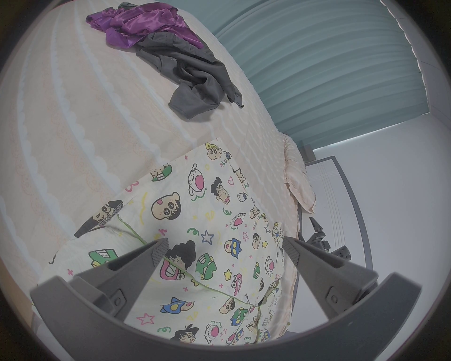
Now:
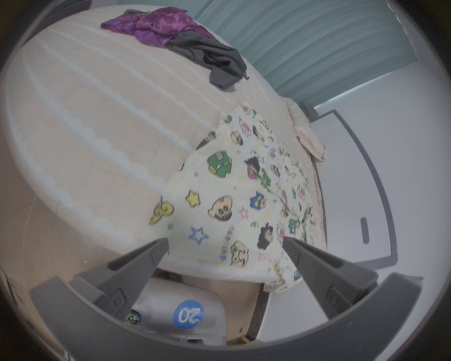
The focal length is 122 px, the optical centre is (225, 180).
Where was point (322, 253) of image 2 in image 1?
on the gripper
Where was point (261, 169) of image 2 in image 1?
[202, 255]
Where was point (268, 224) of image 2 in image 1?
[192, 325]
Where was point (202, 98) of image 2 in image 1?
[132, 132]
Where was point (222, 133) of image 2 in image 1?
[135, 202]
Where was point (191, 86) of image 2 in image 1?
[125, 111]
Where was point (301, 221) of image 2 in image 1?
[257, 304]
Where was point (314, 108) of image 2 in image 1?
[313, 150]
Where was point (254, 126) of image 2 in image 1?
[217, 179]
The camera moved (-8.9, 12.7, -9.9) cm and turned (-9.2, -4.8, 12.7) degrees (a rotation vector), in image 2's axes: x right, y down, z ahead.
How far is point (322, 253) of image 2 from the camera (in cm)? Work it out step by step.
Same point in image 1: it moves with the camera, so can't triangulate
Estimated depth ~ 5.0 cm
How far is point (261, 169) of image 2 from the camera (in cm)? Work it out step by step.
Same point in image 1: (202, 255)
Lens distortion: too large to triangulate
Estimated depth ~ 29.6 cm
